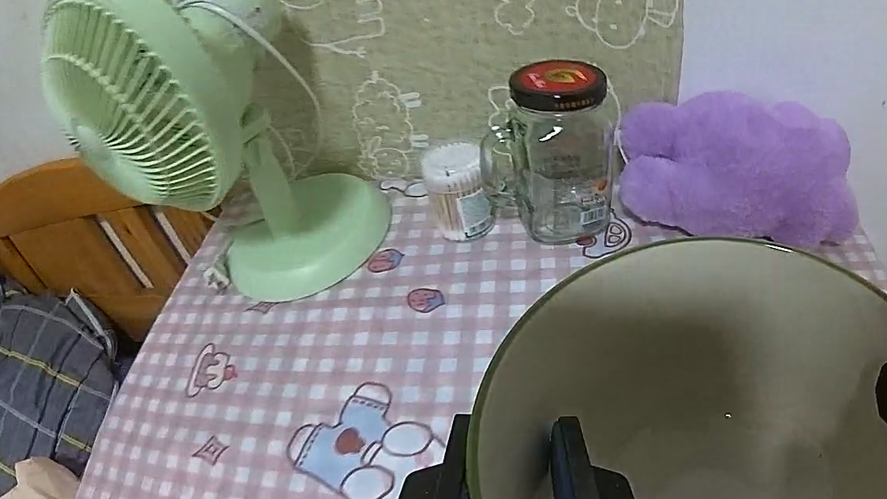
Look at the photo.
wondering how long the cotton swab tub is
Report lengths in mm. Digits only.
88
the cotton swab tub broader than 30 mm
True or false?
true
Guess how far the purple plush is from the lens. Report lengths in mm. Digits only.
348
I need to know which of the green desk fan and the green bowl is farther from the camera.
green desk fan
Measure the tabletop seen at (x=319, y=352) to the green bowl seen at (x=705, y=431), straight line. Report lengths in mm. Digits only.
301
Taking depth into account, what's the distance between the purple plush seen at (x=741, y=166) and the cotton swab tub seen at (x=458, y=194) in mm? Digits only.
231
